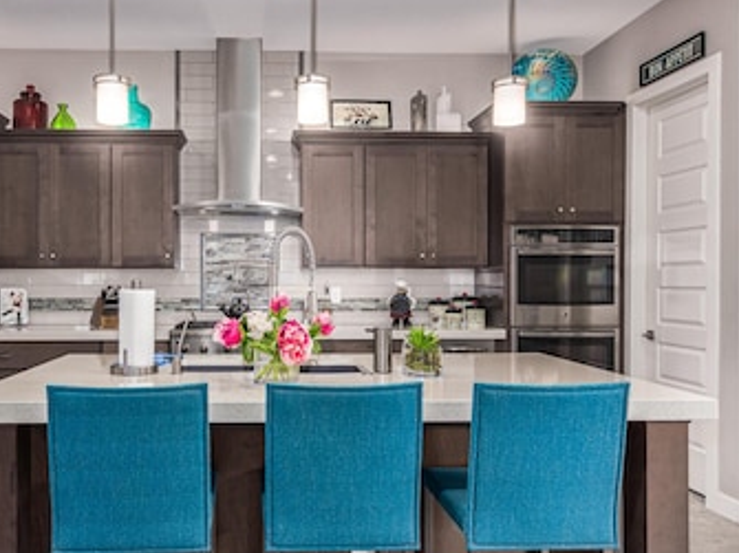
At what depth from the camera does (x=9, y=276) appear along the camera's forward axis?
17.1 ft

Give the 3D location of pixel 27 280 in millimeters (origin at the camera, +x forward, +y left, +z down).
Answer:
(5239, 2569, 35)

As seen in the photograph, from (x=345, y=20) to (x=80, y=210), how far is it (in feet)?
7.40

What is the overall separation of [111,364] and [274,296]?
74 cm

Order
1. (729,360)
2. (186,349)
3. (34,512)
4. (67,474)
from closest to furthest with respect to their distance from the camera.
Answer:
(67,474) < (34,512) < (729,360) < (186,349)

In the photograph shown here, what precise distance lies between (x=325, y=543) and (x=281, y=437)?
1.03 ft

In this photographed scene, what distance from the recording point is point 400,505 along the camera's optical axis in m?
2.02

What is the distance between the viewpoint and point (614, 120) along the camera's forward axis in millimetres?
5358

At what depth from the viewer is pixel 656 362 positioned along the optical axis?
518 cm

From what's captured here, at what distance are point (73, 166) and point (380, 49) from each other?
244 cm

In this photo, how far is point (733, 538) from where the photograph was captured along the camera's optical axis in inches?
158

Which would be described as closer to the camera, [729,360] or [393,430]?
[393,430]

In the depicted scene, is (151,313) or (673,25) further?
(673,25)

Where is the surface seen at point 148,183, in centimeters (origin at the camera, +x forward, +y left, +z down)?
(510, 158, -66)

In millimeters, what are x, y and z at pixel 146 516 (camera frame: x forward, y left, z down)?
(1874, 586, 631)

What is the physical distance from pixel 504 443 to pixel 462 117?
13.6 feet

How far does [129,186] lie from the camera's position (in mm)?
5074

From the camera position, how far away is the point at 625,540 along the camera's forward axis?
2471mm

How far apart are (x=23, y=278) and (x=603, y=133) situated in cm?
429

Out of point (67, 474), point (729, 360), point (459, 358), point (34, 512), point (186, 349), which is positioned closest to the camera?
point (67, 474)

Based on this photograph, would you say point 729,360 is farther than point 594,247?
No

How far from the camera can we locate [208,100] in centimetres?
545

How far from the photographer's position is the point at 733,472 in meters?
4.29
